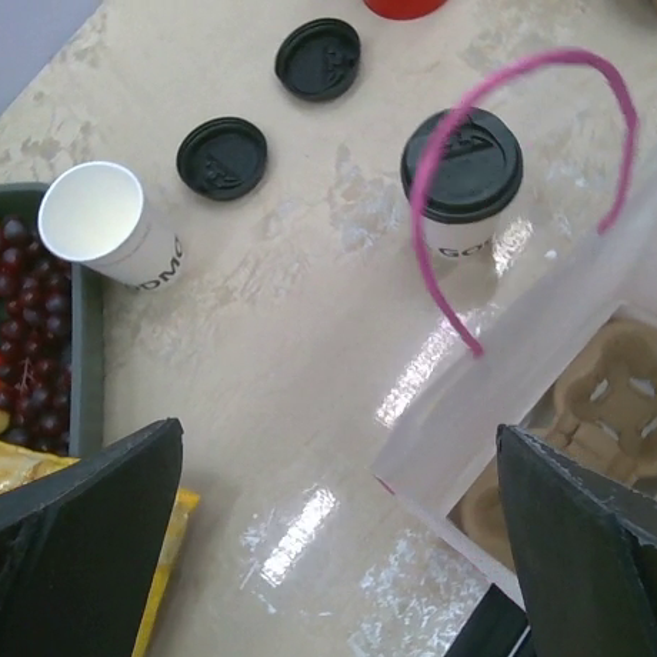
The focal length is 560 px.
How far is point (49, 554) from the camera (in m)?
0.09
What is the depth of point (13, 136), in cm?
61.2
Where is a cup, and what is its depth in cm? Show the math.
Location: (96, 222)
Endpoints: (97, 270), (135, 177)
Apparent size = sqrt((135 - 97)^2 + (270 - 177)^2) = 100 px
Actual size ≈ 8.0 cm
Distance = focal length * actual size / apparent size = 560 * 8.0 / 100 = 44.8 cm
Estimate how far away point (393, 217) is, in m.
0.52
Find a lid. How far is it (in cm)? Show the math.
Location: (319, 57)
Endpoints: (276, 59), (359, 59)
Apparent size = 359 - 276 = 83 px
Actual size ≈ 8.6 cm
Distance = focal length * actual size / apparent size = 560 * 8.6 / 83 = 58.0 cm
